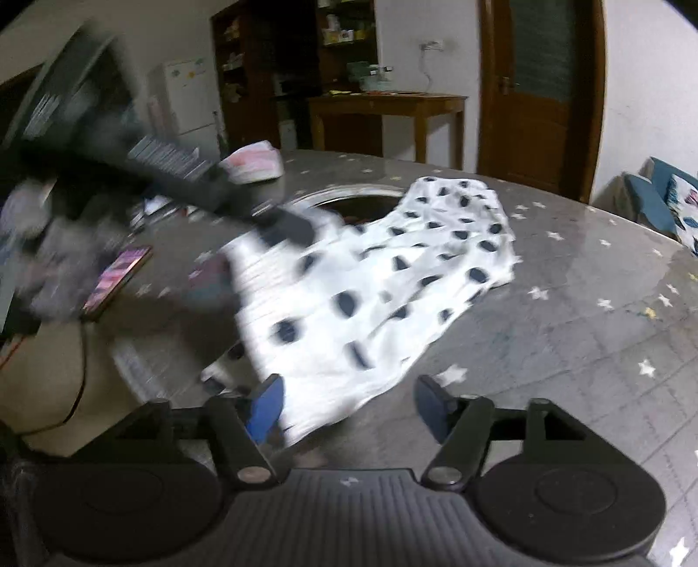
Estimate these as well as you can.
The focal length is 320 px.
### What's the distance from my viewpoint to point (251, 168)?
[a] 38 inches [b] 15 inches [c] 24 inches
c

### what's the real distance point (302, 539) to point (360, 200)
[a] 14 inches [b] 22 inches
b

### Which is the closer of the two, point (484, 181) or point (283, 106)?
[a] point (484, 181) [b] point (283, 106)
a

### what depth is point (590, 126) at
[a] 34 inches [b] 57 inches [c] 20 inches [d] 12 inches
b

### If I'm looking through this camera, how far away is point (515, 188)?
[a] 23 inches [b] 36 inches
a

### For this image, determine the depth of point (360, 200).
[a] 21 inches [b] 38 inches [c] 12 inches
a

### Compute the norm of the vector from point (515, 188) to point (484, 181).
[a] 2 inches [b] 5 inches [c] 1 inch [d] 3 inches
d

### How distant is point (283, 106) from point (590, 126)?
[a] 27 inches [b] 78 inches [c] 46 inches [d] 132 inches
d

